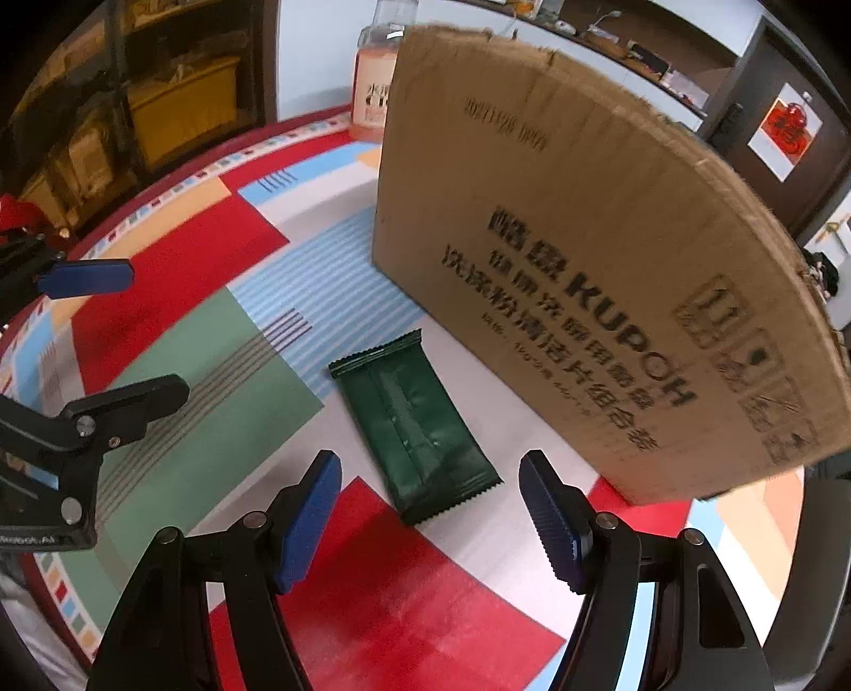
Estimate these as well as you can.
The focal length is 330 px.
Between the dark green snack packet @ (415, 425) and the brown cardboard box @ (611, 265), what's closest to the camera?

Pretty sure it's the brown cardboard box.

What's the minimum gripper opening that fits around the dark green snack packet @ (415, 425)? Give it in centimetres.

Maybe 4.9 cm.

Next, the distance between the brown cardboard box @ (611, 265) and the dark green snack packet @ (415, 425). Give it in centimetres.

Estimated: 11.3 cm.

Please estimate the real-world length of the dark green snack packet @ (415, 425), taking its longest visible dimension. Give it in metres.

Roughly 0.090 m.

